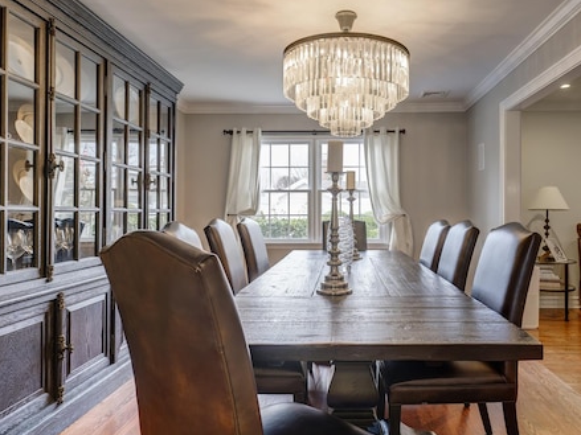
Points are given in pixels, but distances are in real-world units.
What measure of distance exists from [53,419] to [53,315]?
0.52 metres

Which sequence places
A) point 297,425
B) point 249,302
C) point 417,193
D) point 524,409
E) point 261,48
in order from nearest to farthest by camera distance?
point 297,425
point 249,302
point 524,409
point 261,48
point 417,193

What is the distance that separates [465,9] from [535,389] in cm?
234

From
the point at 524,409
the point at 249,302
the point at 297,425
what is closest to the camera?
the point at 297,425

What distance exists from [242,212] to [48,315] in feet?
10.2

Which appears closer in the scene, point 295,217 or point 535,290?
point 535,290

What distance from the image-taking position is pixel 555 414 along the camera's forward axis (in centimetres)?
237

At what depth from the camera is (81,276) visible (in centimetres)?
283

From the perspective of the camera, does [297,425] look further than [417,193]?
No

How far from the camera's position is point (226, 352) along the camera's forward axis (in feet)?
2.93

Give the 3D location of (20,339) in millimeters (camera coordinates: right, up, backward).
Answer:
(-1230, -558, -2296)

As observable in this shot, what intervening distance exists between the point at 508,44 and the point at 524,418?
99.9 inches

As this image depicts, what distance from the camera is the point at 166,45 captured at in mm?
3544

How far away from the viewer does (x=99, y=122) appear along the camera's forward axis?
3081 mm

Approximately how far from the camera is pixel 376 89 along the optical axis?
2.56 metres

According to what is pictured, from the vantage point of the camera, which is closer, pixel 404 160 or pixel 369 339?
pixel 369 339

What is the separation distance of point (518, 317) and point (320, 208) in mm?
3808

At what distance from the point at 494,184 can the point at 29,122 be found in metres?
3.62

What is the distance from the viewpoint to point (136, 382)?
116cm

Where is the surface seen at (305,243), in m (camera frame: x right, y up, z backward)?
(0.18, -0.31, -5.52)

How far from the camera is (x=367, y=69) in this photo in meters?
2.44

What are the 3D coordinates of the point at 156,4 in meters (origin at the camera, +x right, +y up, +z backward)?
(-0.78, 1.25, -2.83)

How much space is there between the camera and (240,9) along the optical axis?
284 cm
